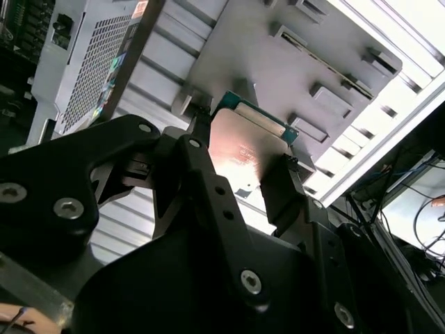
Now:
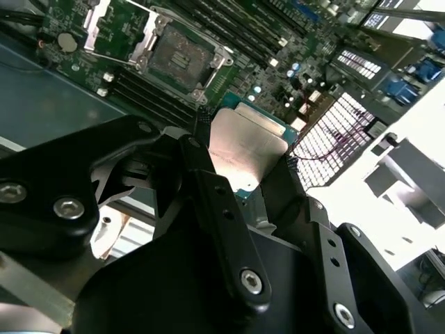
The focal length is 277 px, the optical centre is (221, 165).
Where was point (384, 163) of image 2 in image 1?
hidden
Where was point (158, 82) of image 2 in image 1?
out of view
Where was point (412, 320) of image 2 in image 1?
on the gripper
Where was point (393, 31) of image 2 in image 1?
out of view
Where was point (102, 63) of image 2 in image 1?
out of view
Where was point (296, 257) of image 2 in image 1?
on the gripper
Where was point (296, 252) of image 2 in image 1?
on the gripper
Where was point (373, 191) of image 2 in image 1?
hidden
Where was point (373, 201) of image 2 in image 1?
hidden
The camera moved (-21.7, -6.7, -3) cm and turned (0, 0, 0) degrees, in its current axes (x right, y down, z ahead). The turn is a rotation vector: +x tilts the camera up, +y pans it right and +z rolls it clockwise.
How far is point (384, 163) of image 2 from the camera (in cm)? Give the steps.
Same point in image 1: hidden, so can't triangulate
Estimated depth: about 39.5 cm
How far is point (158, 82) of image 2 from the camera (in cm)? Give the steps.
Same point in image 1: out of view, so can't triangulate
Estimated depth: about 32.3 cm
